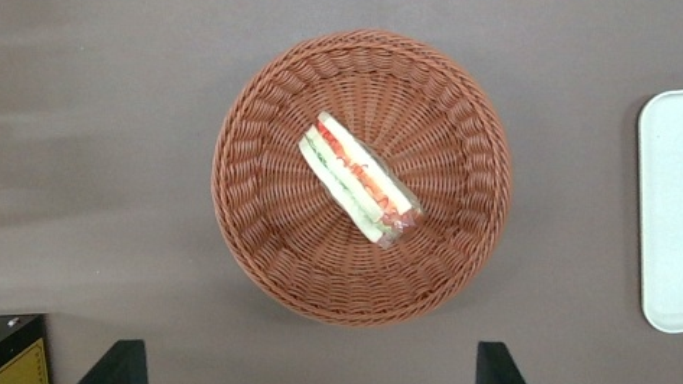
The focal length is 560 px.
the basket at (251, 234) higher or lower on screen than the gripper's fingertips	higher
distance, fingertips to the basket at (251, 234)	42.4 centimeters
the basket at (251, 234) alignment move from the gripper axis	9.4 centimeters left and 8.1 centimeters down
